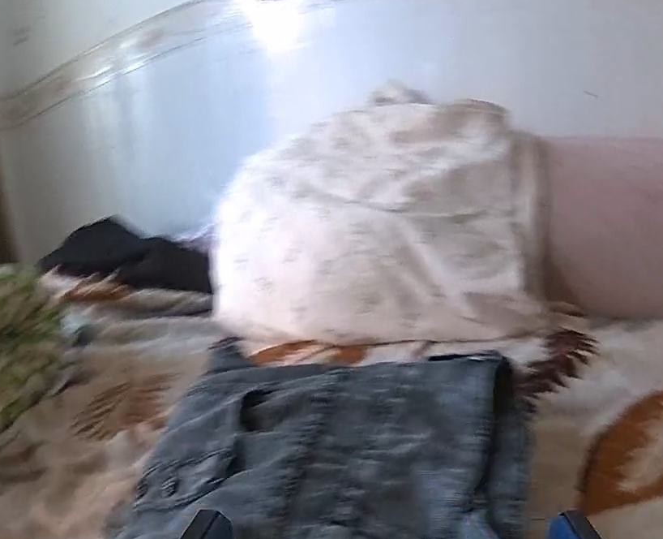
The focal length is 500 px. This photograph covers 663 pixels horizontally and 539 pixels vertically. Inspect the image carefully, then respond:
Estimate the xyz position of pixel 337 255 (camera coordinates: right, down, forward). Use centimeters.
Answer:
(0.6, -1.5, 52.2)

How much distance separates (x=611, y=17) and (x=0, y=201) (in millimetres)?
1394

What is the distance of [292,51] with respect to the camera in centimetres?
87.6

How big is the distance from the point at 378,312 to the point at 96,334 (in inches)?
15.61

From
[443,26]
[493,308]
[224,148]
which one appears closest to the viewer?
[493,308]

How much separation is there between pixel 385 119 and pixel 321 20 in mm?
366

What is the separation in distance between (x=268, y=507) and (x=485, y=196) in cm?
43.2

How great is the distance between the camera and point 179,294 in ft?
2.173

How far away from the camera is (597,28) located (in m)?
0.693

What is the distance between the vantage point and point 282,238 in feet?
1.843

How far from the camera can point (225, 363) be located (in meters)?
0.382

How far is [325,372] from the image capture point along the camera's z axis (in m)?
0.337

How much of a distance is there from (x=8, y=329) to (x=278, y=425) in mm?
413

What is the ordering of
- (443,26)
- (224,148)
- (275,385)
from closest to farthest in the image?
(275,385) → (443,26) → (224,148)

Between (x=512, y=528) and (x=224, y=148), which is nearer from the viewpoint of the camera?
(x=512, y=528)

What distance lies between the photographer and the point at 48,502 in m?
0.312

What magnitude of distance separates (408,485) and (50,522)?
267 millimetres

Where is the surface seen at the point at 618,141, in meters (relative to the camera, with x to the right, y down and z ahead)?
(0.401, -0.207, 0.623)

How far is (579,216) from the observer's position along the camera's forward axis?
20.97 inches

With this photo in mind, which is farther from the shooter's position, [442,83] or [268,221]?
[442,83]

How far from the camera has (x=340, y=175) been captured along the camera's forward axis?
0.587 m

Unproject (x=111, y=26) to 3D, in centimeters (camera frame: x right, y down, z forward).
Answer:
(-50.7, -58.4, 97.5)

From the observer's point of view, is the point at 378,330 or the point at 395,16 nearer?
the point at 378,330
